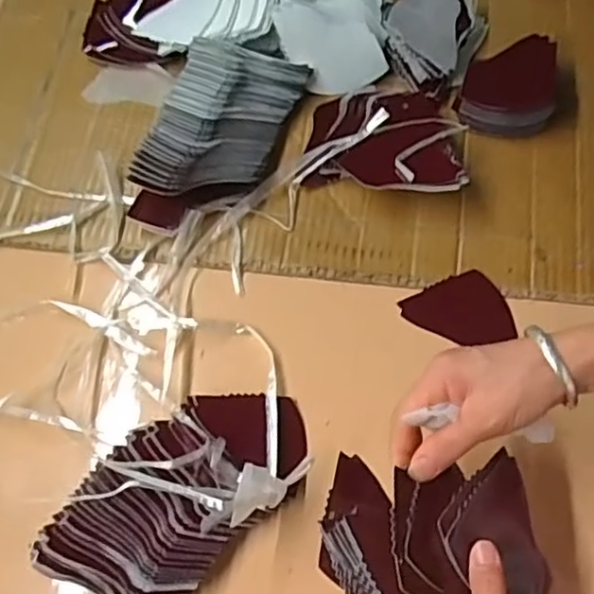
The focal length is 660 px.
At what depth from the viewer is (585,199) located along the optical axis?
1.888ft

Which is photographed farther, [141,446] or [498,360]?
[141,446]

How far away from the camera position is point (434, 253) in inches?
21.96

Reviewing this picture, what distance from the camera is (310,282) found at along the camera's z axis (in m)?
0.56

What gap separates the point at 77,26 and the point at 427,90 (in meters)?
0.35

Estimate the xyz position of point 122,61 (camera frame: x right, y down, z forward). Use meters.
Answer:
(-0.165, -0.225, 0.665)

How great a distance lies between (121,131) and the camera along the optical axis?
0.63 m

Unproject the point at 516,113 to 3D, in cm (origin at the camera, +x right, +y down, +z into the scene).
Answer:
(19.7, -16.4, 58.1)

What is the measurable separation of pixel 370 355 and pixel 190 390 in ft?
0.49

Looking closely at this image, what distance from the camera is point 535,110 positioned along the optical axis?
0.59 m

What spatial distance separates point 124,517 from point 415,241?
12.47 inches

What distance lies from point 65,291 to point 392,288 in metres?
0.28

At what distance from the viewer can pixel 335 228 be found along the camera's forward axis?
0.58m

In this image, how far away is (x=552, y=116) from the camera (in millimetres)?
599

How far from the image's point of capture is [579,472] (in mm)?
468

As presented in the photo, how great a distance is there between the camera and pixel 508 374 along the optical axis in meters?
0.38

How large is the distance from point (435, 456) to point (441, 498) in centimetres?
3.3

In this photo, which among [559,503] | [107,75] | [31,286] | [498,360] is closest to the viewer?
[498,360]

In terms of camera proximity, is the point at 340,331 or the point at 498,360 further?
the point at 340,331

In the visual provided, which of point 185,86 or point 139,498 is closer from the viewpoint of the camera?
point 139,498

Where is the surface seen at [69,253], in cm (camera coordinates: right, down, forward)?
(-19.4, -3.7, 59.1)

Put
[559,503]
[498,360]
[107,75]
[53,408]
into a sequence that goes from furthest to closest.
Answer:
[107,75] → [53,408] → [559,503] → [498,360]
